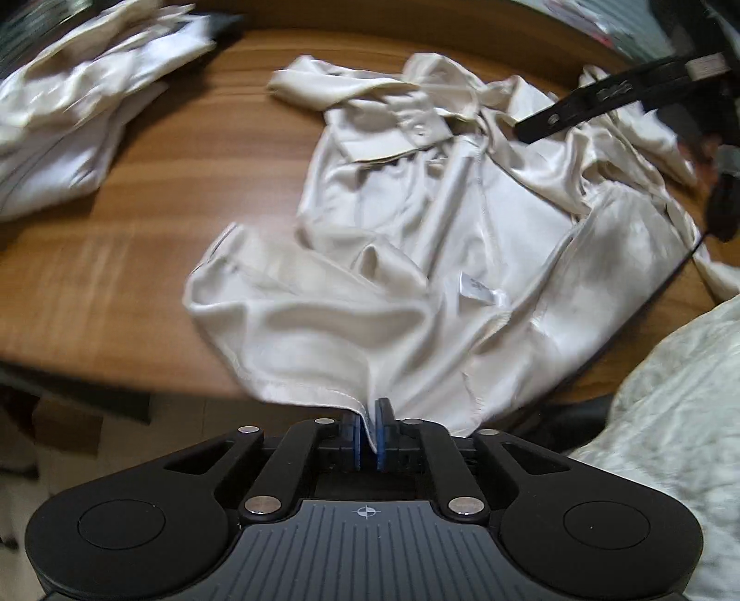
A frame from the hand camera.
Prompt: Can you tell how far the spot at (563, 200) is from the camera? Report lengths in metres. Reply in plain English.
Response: In camera coordinates, the spot at (563, 200) has a depth of 0.298 metres.

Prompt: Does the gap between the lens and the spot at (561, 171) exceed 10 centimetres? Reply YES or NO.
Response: YES

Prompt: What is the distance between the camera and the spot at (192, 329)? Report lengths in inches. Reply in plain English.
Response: In this image, the depth of the spot at (192, 329) is roughly 8.3 inches.

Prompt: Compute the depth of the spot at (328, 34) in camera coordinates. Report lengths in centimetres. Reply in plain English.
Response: From the viewpoint of this photo, the spot at (328, 34) is 40.2 centimetres away.

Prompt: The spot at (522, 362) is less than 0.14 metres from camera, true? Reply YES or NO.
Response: NO

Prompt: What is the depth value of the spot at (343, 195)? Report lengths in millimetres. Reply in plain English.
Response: The distance from the camera to the spot at (343, 195) is 267 millimetres.

